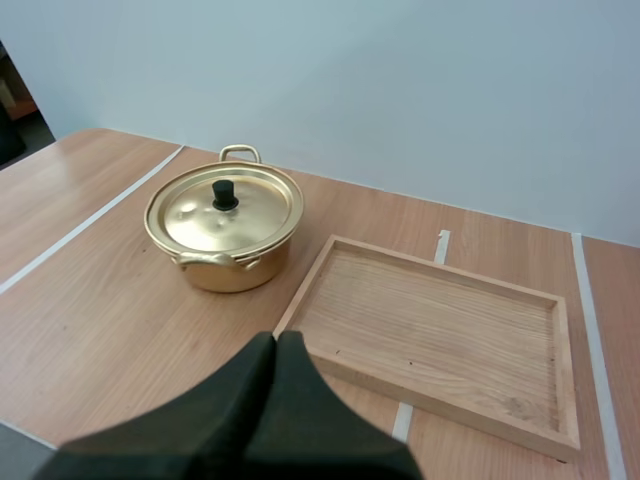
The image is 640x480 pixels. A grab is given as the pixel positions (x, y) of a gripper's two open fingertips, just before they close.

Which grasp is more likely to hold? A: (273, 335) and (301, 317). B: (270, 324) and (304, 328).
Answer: B

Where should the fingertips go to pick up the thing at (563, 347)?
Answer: [[404, 408], [411, 377]]

